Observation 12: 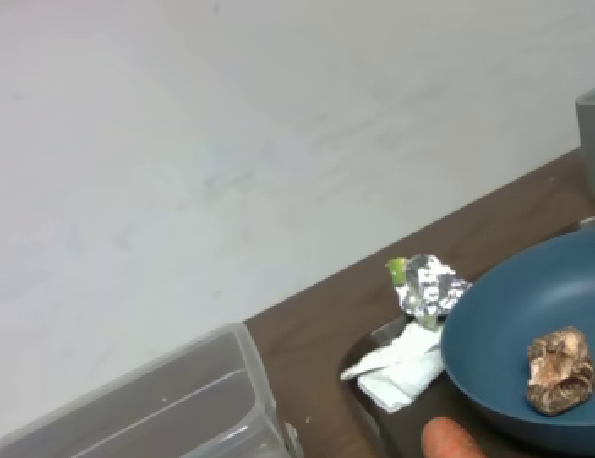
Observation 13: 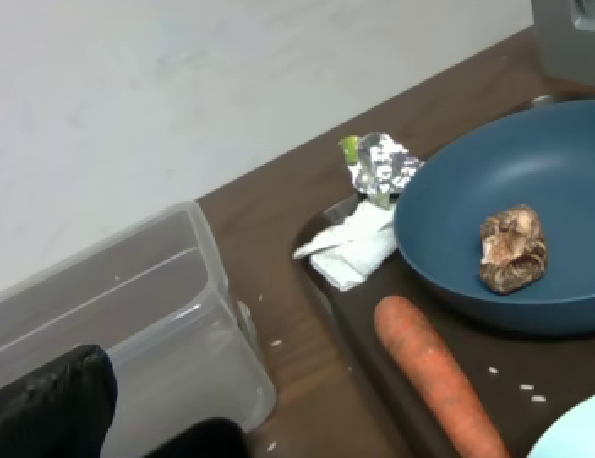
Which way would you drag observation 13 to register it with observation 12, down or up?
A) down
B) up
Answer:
A)
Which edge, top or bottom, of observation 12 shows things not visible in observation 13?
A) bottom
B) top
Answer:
B)
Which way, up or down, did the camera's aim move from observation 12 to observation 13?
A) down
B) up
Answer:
A)
